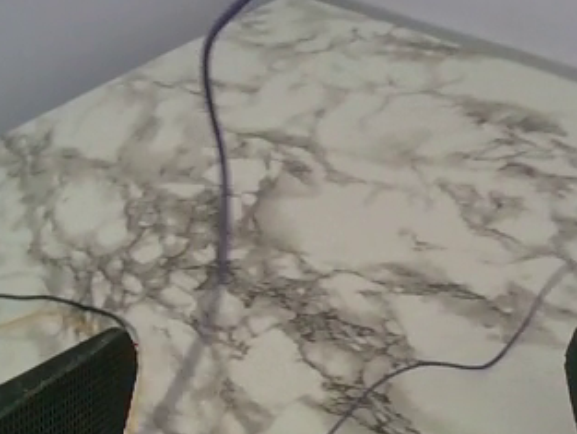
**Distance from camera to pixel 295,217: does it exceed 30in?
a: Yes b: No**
b

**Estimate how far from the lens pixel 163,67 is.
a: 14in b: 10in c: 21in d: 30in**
d

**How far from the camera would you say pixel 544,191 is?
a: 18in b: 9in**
a

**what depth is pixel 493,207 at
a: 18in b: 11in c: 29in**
a

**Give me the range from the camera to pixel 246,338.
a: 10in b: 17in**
b

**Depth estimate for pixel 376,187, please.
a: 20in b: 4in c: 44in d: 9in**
a

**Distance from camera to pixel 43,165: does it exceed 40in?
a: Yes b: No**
b

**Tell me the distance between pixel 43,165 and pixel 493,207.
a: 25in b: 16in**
b

